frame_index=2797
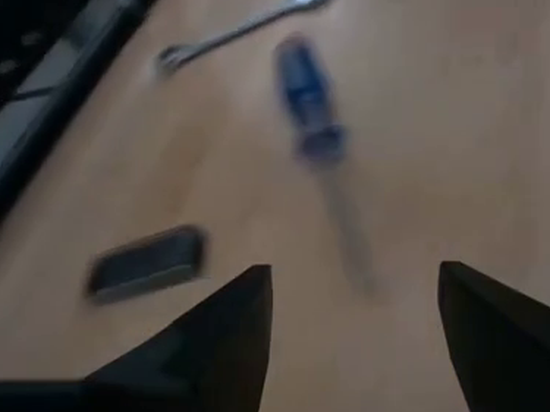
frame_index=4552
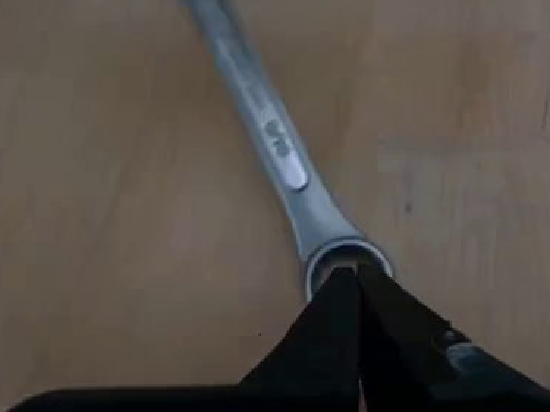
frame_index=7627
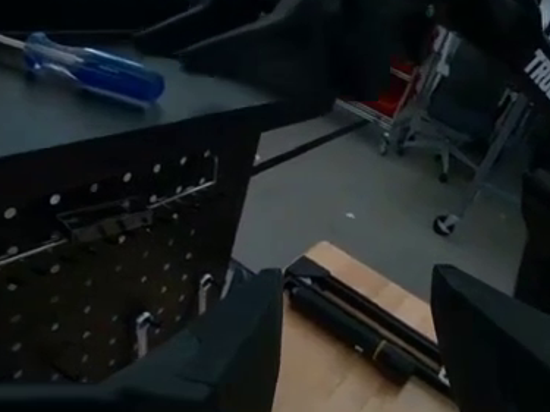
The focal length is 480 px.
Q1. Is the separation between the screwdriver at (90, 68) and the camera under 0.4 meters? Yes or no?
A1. yes

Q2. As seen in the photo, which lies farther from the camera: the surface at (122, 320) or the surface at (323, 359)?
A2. the surface at (323, 359)

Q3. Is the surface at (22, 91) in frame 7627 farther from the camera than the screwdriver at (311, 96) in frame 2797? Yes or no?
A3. yes

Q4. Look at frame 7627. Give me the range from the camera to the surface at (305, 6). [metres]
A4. 0.248 meters

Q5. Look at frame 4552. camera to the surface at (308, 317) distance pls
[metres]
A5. 0.077 meters

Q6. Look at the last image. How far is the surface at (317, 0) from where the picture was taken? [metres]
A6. 0.246 meters

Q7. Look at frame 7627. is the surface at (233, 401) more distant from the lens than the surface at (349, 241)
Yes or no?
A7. no

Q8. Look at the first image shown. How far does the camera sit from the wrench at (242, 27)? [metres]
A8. 0.361 meters

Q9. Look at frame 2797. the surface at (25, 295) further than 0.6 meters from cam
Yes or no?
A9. no

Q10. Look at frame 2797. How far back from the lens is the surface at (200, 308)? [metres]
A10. 0.082 meters

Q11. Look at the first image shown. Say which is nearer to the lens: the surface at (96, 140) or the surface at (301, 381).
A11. the surface at (301, 381)

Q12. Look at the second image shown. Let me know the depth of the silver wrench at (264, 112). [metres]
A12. 0.138 meters

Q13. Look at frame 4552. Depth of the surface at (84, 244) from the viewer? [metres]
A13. 0.137 meters

